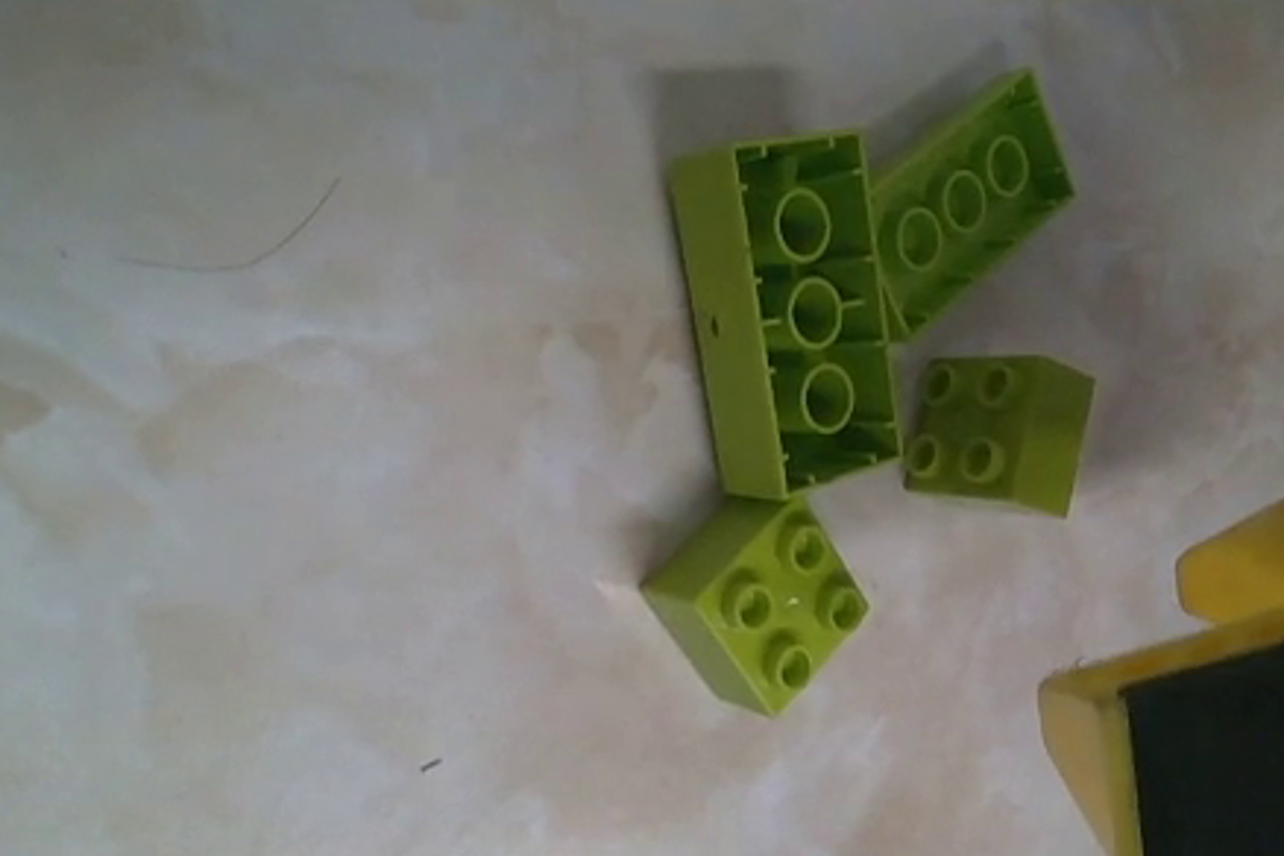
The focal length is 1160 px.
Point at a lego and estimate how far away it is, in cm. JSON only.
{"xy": [754, 596], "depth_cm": 21.6}
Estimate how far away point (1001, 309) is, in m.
0.275
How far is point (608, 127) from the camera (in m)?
0.209
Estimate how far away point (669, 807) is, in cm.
23.5
